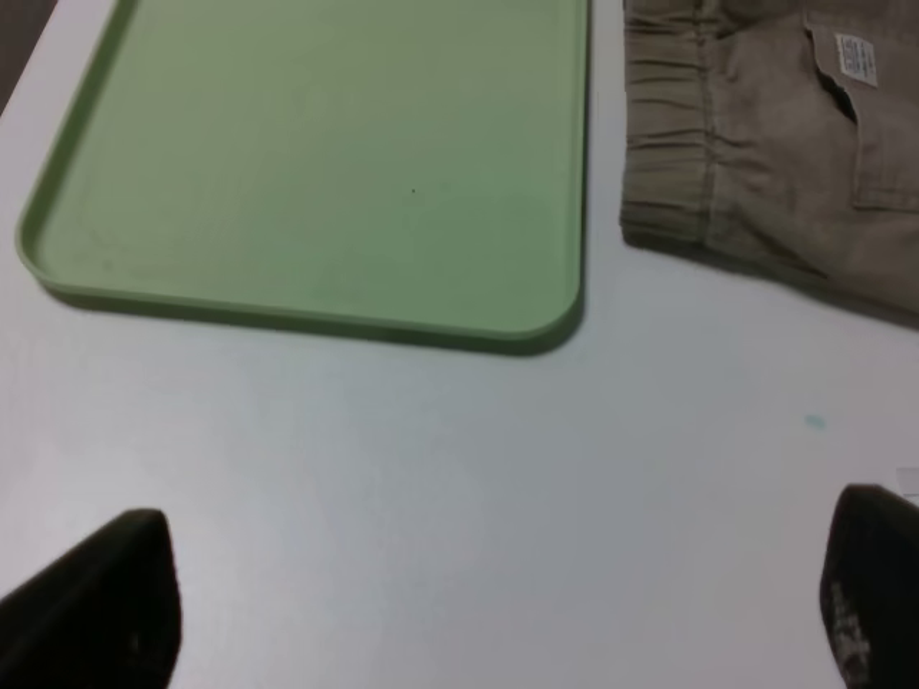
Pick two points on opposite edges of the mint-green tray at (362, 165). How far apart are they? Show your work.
Physical span ≈ 26.8 cm
Edges: (49, 160), (582, 174)
Span in the image = √((582 - 49)² + (174 - 160)²) = 533 px
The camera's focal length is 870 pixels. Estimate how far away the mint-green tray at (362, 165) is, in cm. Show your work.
Distance from the camera = focal length · physical span / span in the image = 870 · 26.8 / 533 = 43.7 cm
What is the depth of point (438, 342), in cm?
40.5
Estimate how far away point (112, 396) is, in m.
0.38
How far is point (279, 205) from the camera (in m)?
0.44
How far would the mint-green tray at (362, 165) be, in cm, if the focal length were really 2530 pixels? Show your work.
Distance from the camera = focal length · physical span / span in the image = 2530 · 26.8 / 533 = 127.2 cm
